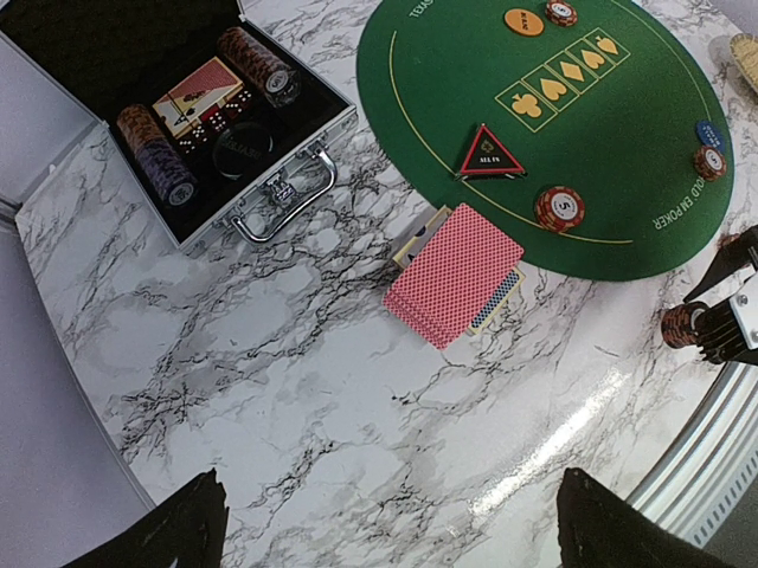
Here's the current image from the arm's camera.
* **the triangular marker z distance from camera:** 344 mm
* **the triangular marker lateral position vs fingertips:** 92 mm right
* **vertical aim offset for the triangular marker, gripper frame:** 54 mm up
